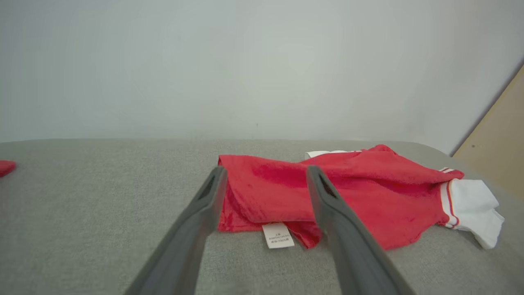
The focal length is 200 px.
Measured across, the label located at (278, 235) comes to 3 centimetres.
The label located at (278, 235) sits 20 centimetres from the camera.
